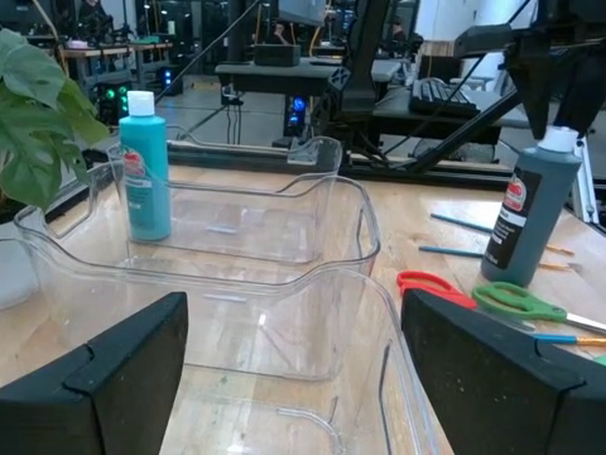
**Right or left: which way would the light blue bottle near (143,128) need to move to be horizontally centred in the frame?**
right

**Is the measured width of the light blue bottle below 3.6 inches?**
yes

